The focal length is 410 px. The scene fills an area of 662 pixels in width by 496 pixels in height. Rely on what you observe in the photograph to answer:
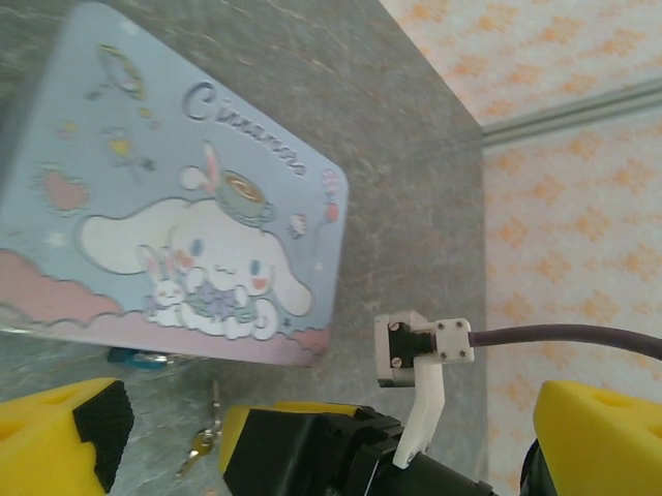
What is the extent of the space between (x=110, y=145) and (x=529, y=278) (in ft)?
2.379

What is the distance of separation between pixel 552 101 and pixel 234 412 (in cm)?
75.0

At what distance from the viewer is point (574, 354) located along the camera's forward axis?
0.649 meters

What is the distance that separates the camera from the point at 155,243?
16.7cm

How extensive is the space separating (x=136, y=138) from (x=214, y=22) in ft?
0.587

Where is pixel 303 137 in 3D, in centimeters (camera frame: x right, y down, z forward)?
(-2.0, -9.9, 36.1)

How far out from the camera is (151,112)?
17.0 centimetres

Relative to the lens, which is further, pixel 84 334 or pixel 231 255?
pixel 231 255

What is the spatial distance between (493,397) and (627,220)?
36.4 cm

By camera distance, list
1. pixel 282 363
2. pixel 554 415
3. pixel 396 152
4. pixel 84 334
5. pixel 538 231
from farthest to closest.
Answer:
1. pixel 538 231
2. pixel 396 152
3. pixel 282 363
4. pixel 84 334
5. pixel 554 415

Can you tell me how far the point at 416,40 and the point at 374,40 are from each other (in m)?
0.131

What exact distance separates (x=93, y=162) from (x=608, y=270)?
2.424 ft

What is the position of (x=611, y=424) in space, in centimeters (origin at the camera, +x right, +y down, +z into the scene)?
(4.9, 3.0, 6.9)

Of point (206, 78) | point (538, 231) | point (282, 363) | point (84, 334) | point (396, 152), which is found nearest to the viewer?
point (84, 334)

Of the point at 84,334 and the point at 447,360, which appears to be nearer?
the point at 84,334

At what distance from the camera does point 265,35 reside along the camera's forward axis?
13.18 inches

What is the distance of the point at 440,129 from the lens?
0.606 metres

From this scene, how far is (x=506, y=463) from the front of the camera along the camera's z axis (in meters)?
0.673

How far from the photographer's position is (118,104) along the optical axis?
15.9 cm

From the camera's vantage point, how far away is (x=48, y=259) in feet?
0.450

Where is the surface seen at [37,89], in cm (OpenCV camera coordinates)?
(-10.1, -5.6, 14.2)

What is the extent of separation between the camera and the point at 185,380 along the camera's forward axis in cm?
25.3

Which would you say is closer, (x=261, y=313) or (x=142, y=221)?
(x=142, y=221)
